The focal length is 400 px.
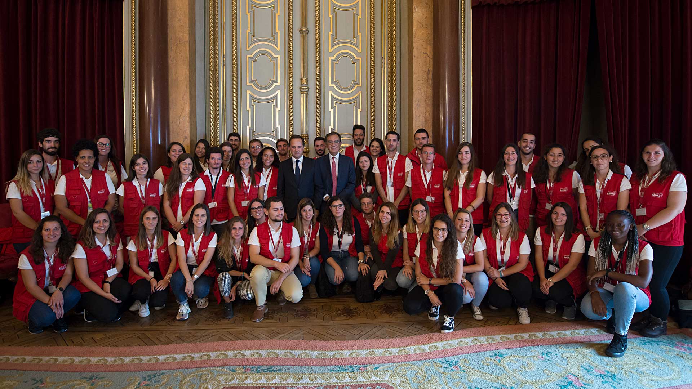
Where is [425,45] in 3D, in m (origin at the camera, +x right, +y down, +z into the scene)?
(1.05, -1.99, 5.29)

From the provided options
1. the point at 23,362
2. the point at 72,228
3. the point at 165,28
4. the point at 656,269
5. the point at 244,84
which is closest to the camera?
the point at 23,362

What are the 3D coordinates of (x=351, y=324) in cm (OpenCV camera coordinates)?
(5, 102, 312)

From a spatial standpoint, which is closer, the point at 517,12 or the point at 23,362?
the point at 23,362

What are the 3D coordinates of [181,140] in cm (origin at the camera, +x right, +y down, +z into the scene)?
(-209, -68, 504)

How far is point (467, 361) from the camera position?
8.23 feet

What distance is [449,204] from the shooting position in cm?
384

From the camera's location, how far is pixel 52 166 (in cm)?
393

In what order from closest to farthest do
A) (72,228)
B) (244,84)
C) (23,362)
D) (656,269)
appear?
(23,362) < (656,269) < (72,228) < (244,84)

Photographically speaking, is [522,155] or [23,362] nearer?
[23,362]

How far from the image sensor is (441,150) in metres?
4.93

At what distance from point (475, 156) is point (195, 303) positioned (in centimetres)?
296

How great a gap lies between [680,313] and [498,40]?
3.58 meters

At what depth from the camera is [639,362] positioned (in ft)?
8.23

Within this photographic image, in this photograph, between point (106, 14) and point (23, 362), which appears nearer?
point (23, 362)

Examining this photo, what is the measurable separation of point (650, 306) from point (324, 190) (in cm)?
295

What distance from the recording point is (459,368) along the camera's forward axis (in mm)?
2428

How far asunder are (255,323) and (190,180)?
1.56 m

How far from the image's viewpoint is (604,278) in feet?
9.84

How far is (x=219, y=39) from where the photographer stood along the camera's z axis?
18.3 feet

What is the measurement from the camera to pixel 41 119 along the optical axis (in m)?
4.90

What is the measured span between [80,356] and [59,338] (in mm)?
465

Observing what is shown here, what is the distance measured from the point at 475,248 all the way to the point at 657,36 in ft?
10.2
